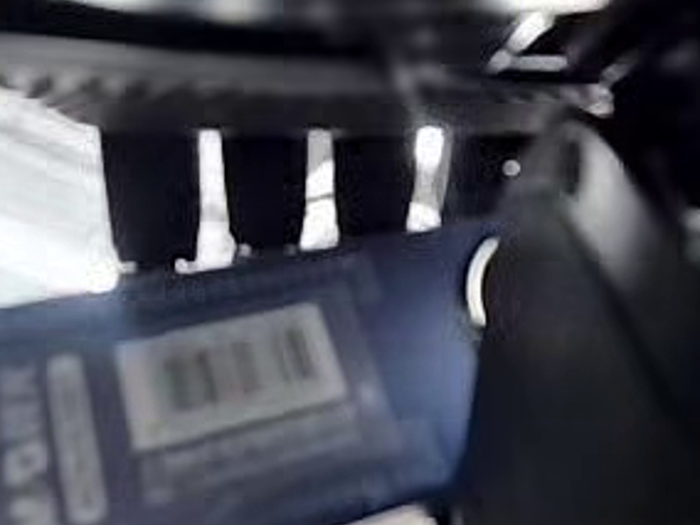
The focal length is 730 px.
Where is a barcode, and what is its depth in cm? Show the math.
Position in the image: (203, 380)
Edge pixels: (125, 400), (331, 349)
Span in the image = sqrt((331 - 125)^2 + (400 - 349)^2) = 212 px
Physical span ≈ 2.3 cm
Depth = focal length * physical span / span in the image = 730 * 2.3 / 212 = 7.9 cm
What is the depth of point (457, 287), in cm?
8.9
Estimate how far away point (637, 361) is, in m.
0.047
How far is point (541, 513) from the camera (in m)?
0.058
